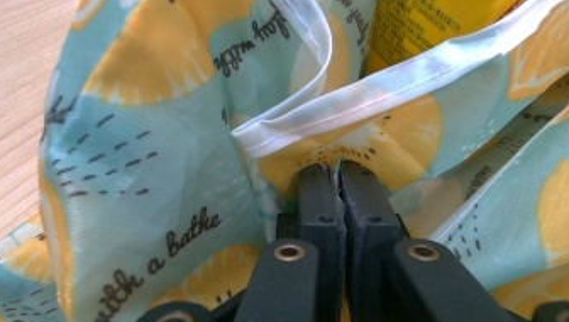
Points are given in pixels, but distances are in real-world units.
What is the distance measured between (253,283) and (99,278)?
3.4 cm

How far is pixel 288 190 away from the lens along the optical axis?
10.5 cm

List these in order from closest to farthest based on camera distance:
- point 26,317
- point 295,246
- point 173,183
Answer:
point 295,246 → point 173,183 → point 26,317

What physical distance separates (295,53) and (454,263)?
8.0cm

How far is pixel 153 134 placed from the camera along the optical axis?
0.09 meters

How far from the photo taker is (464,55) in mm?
105

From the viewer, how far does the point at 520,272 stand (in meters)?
0.10

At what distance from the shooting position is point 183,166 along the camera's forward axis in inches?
3.83

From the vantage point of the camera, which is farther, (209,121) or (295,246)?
(209,121)

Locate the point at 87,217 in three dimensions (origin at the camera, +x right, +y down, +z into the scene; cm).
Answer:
(-3.9, 1.1, 7.2)

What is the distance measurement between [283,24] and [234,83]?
1.06 inches

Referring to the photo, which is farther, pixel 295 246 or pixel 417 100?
pixel 417 100

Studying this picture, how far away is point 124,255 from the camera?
3.01 inches

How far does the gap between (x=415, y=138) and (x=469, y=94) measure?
0.067 ft

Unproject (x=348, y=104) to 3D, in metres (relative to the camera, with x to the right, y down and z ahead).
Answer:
(0.018, -0.016, 0.105)

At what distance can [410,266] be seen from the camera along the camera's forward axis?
0.07m

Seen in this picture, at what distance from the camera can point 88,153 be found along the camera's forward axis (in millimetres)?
72
